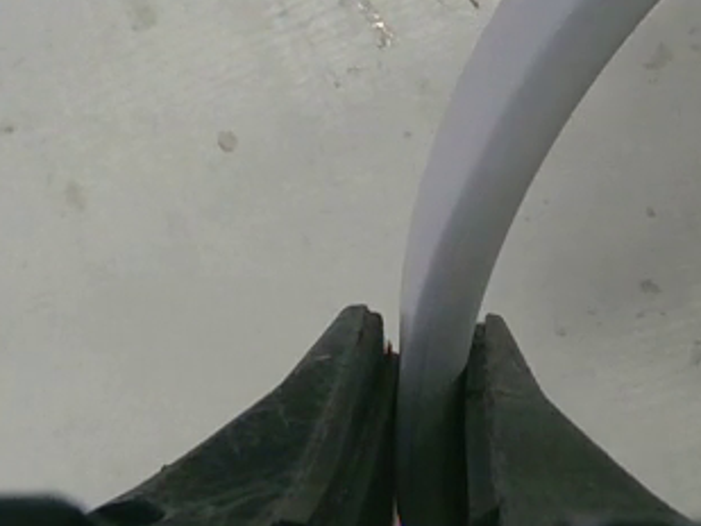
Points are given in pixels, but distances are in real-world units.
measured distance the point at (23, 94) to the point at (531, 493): 29.1 centimetres
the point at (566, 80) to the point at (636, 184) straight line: 19.6 centimetres
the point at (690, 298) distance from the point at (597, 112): 6.3 centimetres
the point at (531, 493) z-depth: 7.9 centimetres
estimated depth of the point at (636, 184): 28.5 centimetres
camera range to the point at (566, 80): 9.9 centimetres
